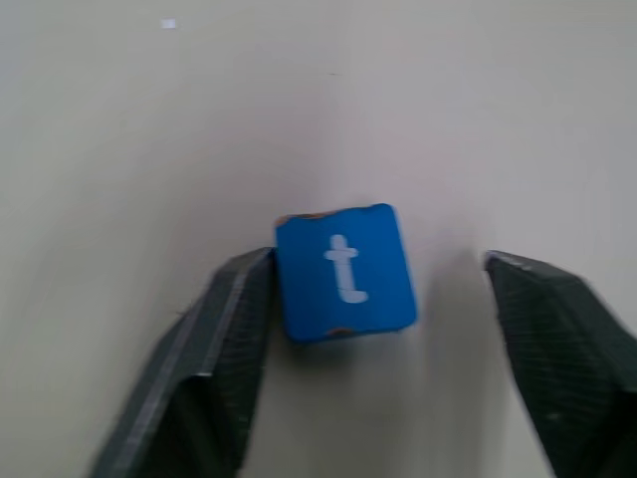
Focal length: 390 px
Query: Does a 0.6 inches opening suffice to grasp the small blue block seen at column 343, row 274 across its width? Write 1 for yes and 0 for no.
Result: 0
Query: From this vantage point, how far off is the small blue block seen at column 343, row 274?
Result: About 9.3 centimetres
